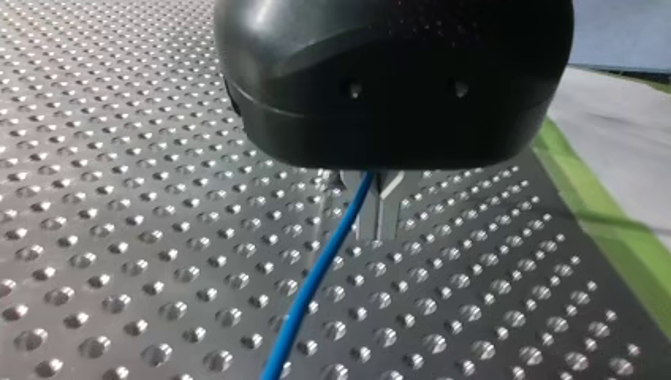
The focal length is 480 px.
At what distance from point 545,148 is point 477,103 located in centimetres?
33.6

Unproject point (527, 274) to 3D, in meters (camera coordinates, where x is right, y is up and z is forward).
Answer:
(0.092, -0.034, 0.238)

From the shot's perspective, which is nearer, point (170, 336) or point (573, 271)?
point (170, 336)

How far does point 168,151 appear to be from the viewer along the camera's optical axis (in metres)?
0.27

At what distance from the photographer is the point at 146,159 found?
0.26 metres

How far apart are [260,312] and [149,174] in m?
0.11

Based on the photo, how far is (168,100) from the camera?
324 mm

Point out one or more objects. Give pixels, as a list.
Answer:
- blue cable (312, 285)

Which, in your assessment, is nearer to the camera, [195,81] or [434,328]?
[434,328]

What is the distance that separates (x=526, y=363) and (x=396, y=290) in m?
0.06

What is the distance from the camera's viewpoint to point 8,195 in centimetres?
21.3

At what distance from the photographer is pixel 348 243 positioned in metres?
0.23

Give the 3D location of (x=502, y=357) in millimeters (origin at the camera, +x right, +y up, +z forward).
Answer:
(63, -60, 190)

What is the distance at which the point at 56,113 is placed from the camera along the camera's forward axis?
284 mm

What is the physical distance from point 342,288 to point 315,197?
0.235 ft

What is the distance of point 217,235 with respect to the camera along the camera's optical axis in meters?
0.22

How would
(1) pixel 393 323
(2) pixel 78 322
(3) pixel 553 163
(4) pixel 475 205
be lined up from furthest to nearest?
(3) pixel 553 163 > (4) pixel 475 205 > (1) pixel 393 323 > (2) pixel 78 322

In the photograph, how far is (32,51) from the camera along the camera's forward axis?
1.148ft
